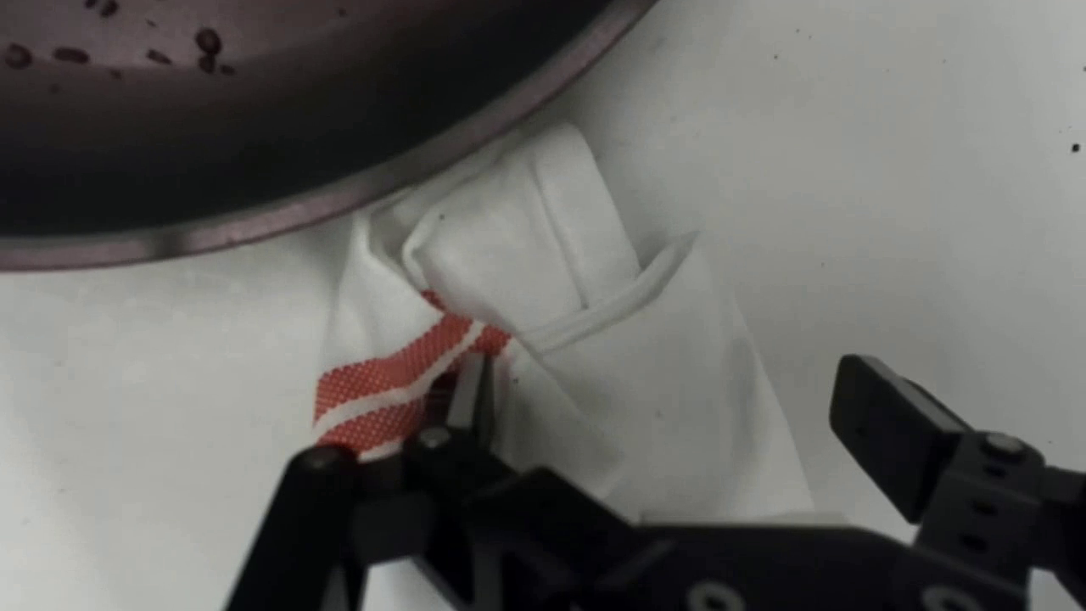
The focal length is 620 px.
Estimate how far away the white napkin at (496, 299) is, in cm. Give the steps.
Physical size: about 12.3 cm
Opposite edges: (346, 265), (758, 359)
Size in pixels = sqrt((758 - 346)^2 + (359 - 265)^2) = 423 px
Depth = focal length * physical size / size in pixels = 620 * 12.3 / 423 = 18.0 cm
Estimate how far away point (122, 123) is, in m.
0.151
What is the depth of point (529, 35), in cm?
13.8
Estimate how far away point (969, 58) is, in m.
0.203
